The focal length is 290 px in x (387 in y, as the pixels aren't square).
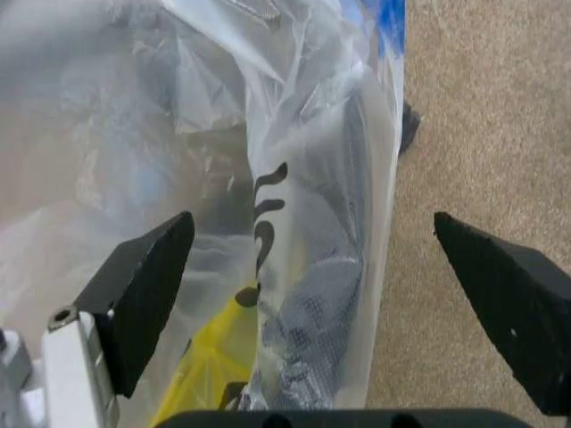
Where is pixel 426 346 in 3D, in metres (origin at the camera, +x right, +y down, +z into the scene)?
(0.164, 0.111, 0.328)

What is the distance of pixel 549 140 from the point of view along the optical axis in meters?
0.347

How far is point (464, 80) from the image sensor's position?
1.243 ft

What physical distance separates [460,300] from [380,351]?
0.102 m

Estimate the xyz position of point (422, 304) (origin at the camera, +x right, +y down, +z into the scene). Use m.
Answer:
(0.163, 0.077, 0.338)

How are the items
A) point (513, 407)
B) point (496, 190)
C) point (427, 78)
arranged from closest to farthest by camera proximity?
point (513, 407), point (496, 190), point (427, 78)

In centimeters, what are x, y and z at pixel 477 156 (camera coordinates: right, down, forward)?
(24.4, -5.7, 35.8)

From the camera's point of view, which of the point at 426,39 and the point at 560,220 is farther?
the point at 426,39

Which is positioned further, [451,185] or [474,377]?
[451,185]

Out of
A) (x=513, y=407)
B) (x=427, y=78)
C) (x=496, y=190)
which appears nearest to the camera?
(x=513, y=407)

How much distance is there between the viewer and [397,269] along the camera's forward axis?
350mm

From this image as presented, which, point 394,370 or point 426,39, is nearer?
point 394,370

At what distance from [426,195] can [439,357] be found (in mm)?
144

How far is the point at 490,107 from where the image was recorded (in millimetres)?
367

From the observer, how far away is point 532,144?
349 millimetres

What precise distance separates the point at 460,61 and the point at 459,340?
271mm

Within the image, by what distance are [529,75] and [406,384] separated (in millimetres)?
332

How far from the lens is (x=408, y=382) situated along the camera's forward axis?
1.066ft

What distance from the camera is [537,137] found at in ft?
1.147

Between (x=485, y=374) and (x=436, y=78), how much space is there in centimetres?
28.0

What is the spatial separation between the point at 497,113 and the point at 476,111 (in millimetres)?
24

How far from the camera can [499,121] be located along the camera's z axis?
361 mm

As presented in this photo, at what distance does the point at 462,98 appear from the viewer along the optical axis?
0.375 meters
